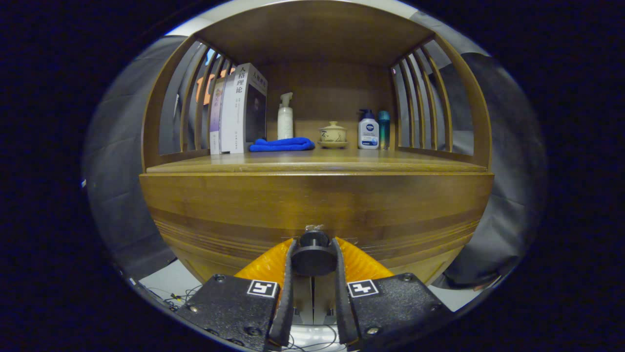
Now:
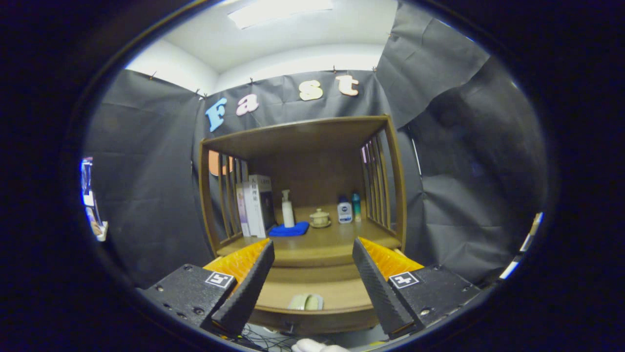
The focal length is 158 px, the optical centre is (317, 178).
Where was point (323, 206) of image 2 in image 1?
[339, 121]
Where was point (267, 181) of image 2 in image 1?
[262, 81]
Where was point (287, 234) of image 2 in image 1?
[281, 147]
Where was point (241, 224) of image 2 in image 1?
[211, 133]
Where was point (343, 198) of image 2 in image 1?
[369, 113]
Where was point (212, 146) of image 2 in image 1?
[206, 35]
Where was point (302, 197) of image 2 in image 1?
[309, 107]
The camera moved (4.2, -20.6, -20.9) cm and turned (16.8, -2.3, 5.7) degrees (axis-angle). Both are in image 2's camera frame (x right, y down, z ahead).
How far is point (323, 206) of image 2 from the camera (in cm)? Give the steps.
Same point in image 1: (339, 121)
Lens distortion: too large to triangulate
Estimated depth ≈ 69.4 cm
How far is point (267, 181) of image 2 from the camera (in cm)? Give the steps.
Same point in image 1: (262, 81)
Lens distortion: too large to triangulate
Estimated depth ≈ 65.2 cm
